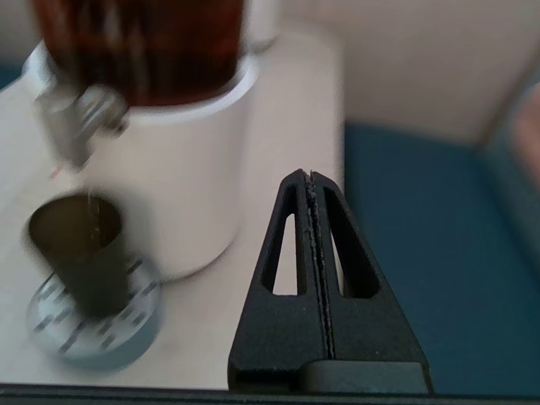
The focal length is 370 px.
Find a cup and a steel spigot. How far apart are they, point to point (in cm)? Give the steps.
Cup: at (76, 225), depth: about 33.0 cm
Steel spigot: at (76, 113), depth: about 24.3 cm
Difference across the image: about 9.2 cm
Depth difference = 33.0 - 24.3 = 8.7 cm
Total distance = sqrt(difference across the image^2 + depth difference^2) = sqrt(9.2^2 + 8.7^2) = 12.7 cm
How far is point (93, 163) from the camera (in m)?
0.330
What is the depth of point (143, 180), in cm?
33.8
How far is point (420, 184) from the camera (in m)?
1.150
